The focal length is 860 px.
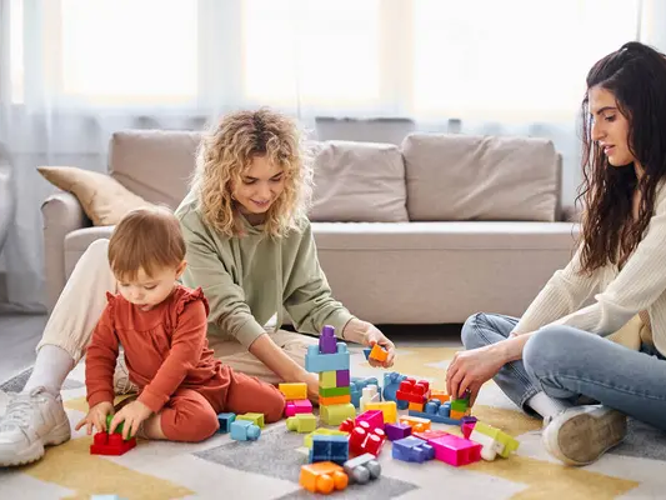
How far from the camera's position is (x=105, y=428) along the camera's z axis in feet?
5.66

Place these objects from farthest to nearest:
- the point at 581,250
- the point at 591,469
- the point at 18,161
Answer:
the point at 18,161
the point at 581,250
the point at 591,469

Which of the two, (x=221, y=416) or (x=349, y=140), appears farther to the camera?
(x=349, y=140)

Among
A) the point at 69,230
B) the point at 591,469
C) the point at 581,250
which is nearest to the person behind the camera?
the point at 591,469

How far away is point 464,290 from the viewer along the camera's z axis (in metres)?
3.20

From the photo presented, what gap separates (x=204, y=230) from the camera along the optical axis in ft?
6.98

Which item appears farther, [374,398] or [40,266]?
[40,266]

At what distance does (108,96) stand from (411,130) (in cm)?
146

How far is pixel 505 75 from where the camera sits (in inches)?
165

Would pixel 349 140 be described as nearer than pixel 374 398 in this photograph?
No

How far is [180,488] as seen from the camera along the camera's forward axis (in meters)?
1.53

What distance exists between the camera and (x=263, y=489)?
59.8 inches

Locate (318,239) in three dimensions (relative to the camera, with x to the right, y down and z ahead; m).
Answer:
(-0.05, -0.04, 3.16)

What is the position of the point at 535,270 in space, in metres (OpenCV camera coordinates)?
(0.76, 0.08, 3.23)

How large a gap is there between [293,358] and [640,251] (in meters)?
0.95

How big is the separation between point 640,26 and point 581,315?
2909 mm

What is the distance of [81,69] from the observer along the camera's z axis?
405 cm

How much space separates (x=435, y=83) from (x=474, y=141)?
0.45 m

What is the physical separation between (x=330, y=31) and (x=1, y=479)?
3.01 m

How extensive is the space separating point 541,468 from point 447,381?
0.29 metres

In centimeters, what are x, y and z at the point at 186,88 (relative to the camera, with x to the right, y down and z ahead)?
(-69, -77, 412)

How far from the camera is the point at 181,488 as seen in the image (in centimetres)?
153

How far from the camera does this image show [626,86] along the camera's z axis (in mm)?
1751
